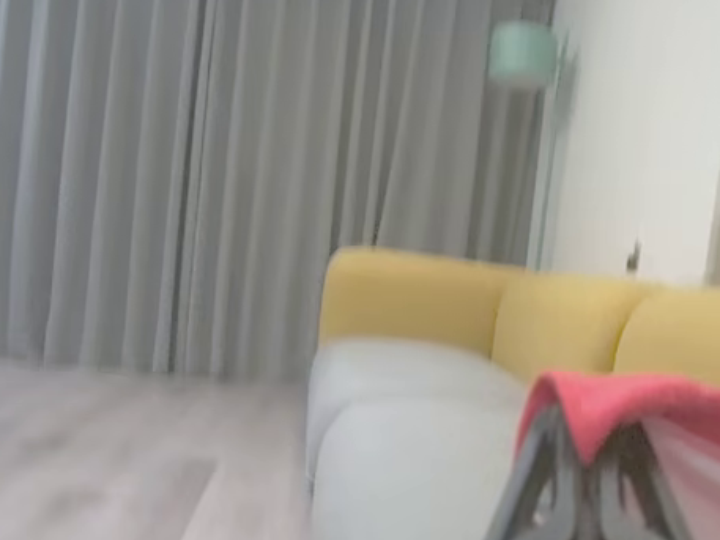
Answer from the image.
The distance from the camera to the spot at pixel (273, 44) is 378.0 cm.
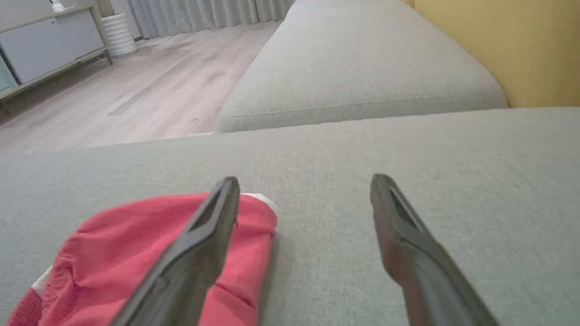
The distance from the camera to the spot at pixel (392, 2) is 124.7 cm.
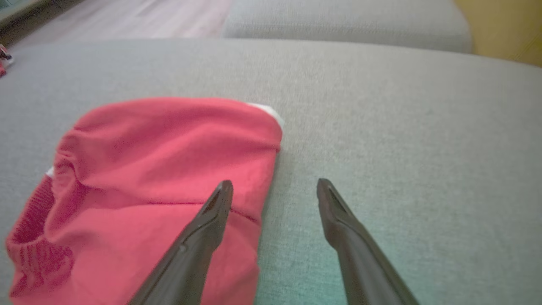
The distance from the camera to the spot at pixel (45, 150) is 19.9 cm.
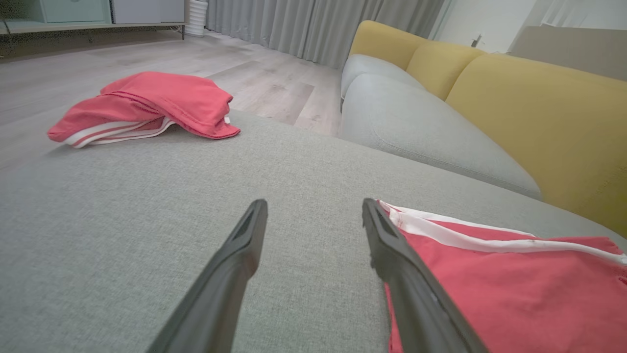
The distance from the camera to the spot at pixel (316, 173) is 32.1 cm.
